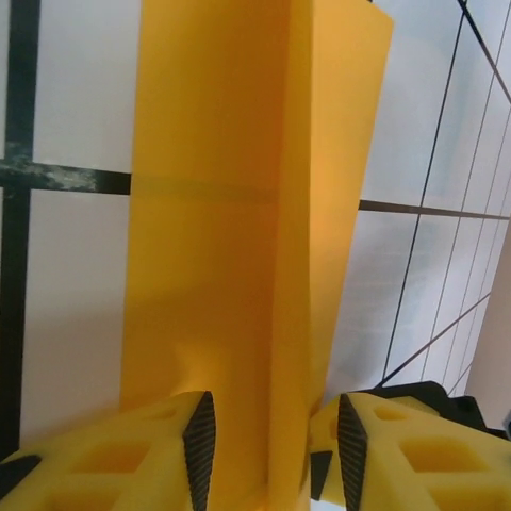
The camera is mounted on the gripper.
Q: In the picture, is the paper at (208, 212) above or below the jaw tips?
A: above
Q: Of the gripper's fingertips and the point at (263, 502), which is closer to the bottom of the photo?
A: the point at (263, 502)
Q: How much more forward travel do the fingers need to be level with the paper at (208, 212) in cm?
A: ~2.2 centimeters
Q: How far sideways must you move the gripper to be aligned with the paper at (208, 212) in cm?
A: 1.6 centimeters to the left
